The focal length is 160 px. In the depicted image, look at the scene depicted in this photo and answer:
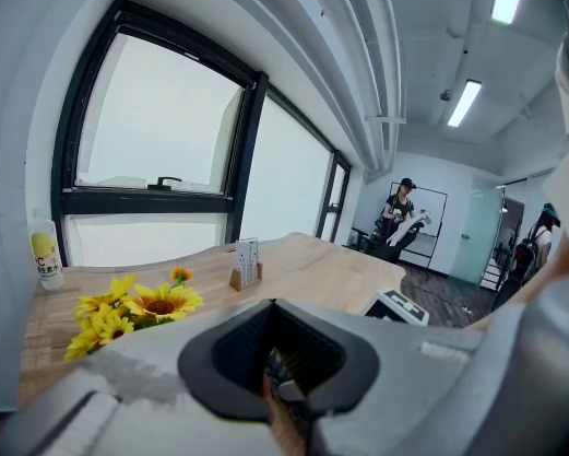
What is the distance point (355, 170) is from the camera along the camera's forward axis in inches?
113.52

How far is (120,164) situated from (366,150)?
3.004m

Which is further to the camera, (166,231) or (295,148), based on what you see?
(295,148)

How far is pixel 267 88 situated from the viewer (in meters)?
0.854

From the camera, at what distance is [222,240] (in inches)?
41.56

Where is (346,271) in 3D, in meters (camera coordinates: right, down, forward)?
(0.285, 0.201, 0.736)

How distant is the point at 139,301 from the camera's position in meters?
0.151

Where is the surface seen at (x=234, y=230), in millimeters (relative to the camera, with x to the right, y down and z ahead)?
(-317, 17, 1011)

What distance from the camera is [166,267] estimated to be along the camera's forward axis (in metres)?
0.438

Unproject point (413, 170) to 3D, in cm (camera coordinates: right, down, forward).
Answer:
(270.1, -113.1, 287.4)

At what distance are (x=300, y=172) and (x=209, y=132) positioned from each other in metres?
1.033

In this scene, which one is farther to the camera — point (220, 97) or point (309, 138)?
point (309, 138)

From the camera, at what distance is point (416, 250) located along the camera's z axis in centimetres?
292.9

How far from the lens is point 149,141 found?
54.4 cm

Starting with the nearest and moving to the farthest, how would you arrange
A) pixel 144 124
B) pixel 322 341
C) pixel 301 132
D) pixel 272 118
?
pixel 322 341 → pixel 144 124 → pixel 272 118 → pixel 301 132

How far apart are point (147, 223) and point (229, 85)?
2.991 ft

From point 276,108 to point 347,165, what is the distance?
2.054 metres

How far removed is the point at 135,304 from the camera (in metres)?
0.136

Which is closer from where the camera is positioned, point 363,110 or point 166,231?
point 166,231

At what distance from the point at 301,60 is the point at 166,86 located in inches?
30.89

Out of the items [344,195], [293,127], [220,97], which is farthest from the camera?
[344,195]

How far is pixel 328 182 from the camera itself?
2227 millimetres

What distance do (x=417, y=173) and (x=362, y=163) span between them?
143.6 cm
